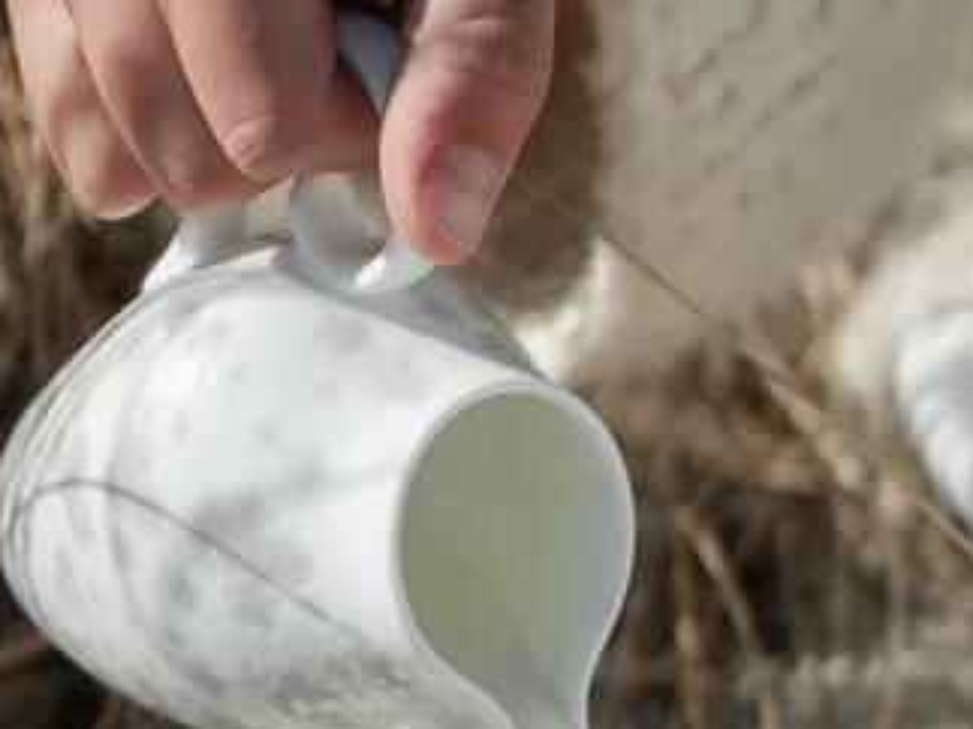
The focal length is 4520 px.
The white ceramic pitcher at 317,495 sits 24in from the camera.
